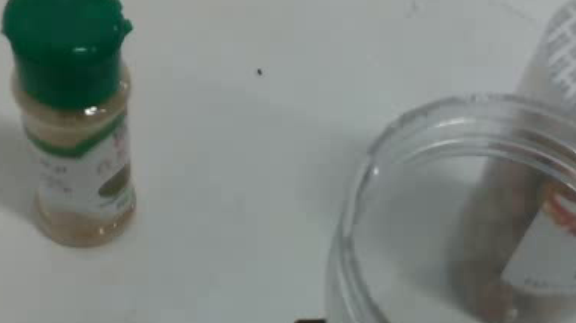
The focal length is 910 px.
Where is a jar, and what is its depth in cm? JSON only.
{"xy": [67, 29], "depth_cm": 28.0}
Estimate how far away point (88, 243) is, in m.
0.356
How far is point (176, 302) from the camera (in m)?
0.351
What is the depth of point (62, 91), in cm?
28.8
